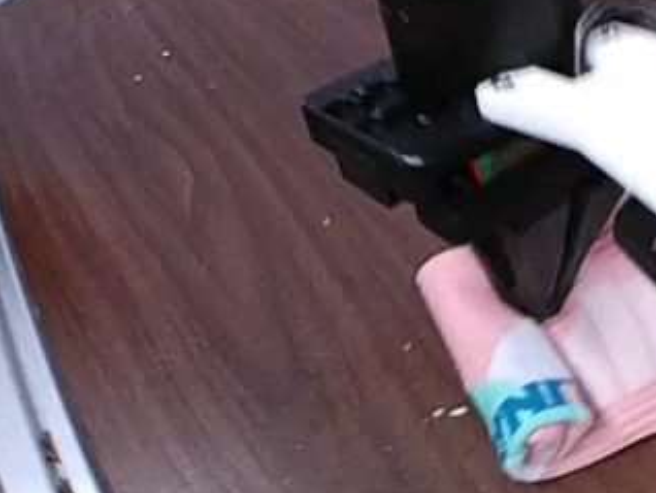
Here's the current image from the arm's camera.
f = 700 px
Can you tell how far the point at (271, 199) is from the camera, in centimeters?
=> 31 cm.
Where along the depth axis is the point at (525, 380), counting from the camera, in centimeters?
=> 21 cm.
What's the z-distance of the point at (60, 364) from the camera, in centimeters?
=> 29 cm.
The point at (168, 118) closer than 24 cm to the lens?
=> No.
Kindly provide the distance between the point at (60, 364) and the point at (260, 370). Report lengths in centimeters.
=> 9 cm.
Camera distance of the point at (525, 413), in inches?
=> 8 in.
